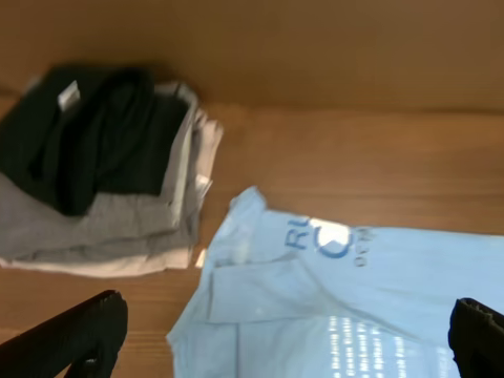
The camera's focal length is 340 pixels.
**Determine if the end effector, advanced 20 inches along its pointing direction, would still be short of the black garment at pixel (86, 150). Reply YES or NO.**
NO.

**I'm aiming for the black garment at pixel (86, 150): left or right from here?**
Left.

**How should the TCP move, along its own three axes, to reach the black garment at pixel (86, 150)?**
Left: 9.7 inches, then down: 2.6 inches, then forward: 12.5 inches.

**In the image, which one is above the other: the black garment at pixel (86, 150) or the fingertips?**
The black garment at pixel (86, 150).

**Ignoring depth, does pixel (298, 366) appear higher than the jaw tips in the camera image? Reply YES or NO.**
NO.

